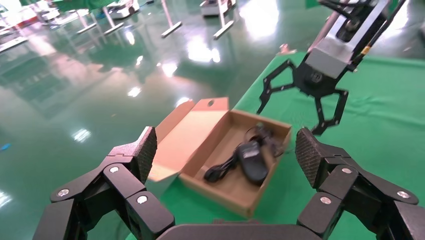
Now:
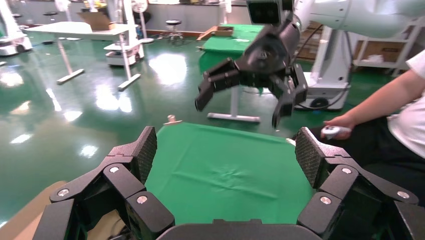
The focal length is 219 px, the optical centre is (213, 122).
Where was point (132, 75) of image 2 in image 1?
[225, 22]
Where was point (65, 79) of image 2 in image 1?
[167, 33]
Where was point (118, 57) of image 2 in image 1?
[211, 6]
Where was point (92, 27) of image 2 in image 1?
out of view
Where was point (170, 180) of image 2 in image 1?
[290, 103]
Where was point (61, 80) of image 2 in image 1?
[164, 34]
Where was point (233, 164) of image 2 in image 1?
[366, 90]
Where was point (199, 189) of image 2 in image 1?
[325, 113]
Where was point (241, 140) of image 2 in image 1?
[374, 67]
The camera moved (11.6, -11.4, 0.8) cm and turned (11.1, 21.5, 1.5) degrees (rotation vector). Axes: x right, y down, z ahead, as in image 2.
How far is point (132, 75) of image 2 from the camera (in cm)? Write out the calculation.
Same point in image 1: (225, 22)
Lens distortion: small
With the camera's turn undone = (225, 22) rotated by (-11.1, -21.5, -1.5) degrees = (140, 67)
Shift in x = 140 - 132 = 8 px, too small to triangulate
Estimated depth ≈ 351.2 cm
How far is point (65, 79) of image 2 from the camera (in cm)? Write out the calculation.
Same point in image 1: (167, 33)
Lens distortion: small
With the camera's turn undone = (167, 33) rotated by (-11.1, -21.5, -1.5) degrees = (73, 72)
Shift in x = 73 - 65 = 8 px, too small to triangulate
Estimated depth ≈ 324.7 cm
